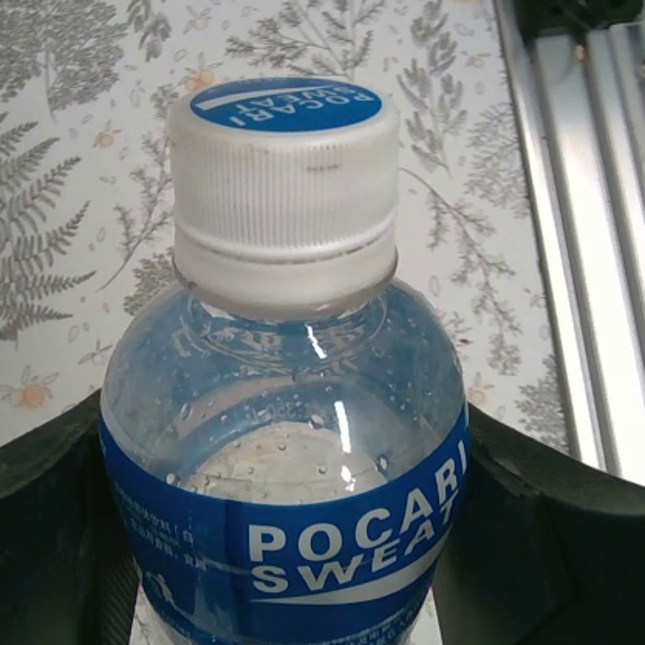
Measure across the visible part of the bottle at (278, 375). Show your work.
True size ≈ 5.5 cm
Endpoints: (107, 375), (460, 375)
Apparent size = 460 - 107 = 353 px
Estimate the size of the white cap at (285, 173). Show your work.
True size ≈ 3.0 cm
Endpoints: (281, 80), (291, 311)
Apparent size = sqrt((291 - 281)^2 + (311 - 80)^2) = 231 px
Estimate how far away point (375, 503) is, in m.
0.077
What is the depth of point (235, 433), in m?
0.080
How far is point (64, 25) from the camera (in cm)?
38.2
